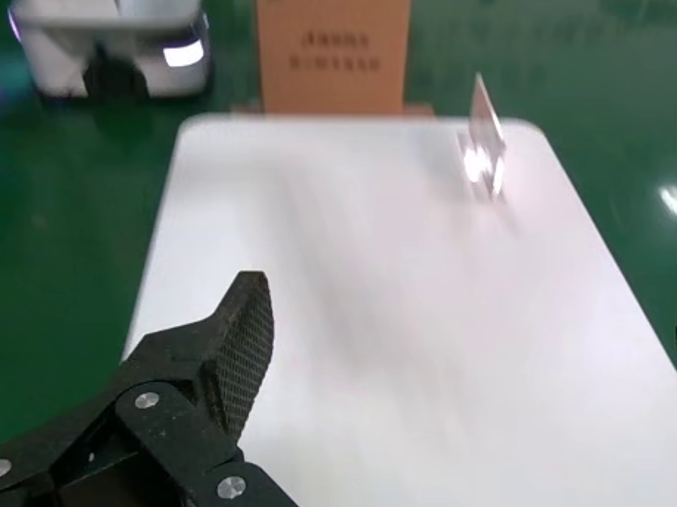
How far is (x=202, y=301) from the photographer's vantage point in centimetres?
72.2

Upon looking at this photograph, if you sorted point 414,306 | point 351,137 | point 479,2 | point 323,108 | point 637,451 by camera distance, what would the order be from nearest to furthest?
point 637,451
point 414,306
point 351,137
point 323,108
point 479,2

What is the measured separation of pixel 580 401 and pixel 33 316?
1102mm

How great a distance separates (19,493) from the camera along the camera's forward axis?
0.088 meters

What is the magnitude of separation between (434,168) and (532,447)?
0.433 metres

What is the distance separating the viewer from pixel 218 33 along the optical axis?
234.5cm

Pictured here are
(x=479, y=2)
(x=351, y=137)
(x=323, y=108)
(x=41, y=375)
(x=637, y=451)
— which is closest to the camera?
(x=637, y=451)

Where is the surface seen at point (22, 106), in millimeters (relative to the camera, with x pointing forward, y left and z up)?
(1941, 868, 411)

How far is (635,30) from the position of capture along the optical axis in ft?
7.657

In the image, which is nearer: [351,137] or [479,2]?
[351,137]

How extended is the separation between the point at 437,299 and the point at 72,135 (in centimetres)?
142.4

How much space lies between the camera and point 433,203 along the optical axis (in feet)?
2.694

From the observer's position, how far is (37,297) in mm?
1375

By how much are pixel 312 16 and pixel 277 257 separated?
0.803 m

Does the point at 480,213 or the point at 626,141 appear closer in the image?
the point at 480,213

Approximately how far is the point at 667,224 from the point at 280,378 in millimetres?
1249

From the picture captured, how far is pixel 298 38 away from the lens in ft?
4.675

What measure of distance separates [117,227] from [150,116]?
47.4 centimetres

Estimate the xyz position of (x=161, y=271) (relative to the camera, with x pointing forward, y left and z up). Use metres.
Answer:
(0.763, 0.196, -0.020)

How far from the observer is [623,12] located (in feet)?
8.072

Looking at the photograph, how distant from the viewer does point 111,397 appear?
0.107 metres

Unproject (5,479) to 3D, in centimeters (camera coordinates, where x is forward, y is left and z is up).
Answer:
(9.1, 4.3, -3.0)

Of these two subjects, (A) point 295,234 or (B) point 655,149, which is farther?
(B) point 655,149
